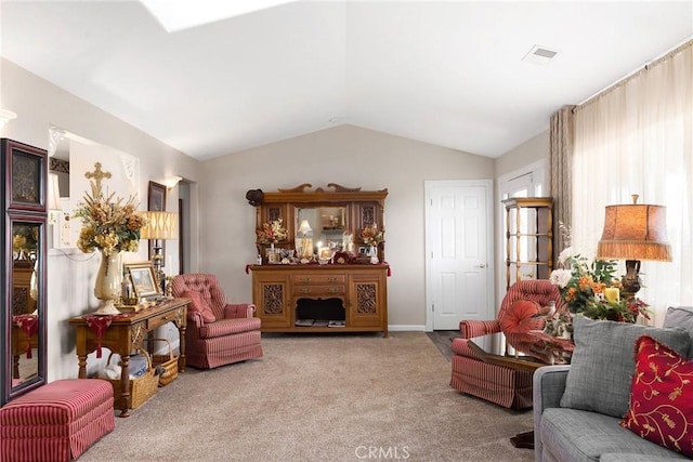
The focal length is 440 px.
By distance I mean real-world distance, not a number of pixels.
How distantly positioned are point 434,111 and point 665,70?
2429 millimetres

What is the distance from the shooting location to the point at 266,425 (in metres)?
3.09

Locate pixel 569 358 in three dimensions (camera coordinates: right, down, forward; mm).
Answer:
(1273, 731, 2537)

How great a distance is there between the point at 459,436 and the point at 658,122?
96.0 inches

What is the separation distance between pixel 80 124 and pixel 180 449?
2.57 meters

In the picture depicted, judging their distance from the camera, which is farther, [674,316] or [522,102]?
[522,102]

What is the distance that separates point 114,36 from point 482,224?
5.11m

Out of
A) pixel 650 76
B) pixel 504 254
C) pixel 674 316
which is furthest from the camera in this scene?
pixel 504 254

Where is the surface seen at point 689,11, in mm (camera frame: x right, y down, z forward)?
(1867, -1198, 2416)

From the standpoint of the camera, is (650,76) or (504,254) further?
(504,254)

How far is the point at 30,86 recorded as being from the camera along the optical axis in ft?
9.73

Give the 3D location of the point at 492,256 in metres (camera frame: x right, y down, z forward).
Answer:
(2.10, 0.37, 6.39)

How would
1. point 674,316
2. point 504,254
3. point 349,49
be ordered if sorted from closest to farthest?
point 674,316, point 349,49, point 504,254

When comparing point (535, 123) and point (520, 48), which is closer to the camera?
point (520, 48)

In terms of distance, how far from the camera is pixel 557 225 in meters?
4.36

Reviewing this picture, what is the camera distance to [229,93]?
4246 millimetres

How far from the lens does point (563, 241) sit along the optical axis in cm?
418

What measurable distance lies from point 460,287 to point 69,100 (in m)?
5.18

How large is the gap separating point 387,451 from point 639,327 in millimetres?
1556

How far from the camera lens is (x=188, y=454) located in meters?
2.68

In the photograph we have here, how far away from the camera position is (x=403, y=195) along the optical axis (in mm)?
6477

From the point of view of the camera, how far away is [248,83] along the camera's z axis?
415 centimetres

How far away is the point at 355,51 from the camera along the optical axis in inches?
152
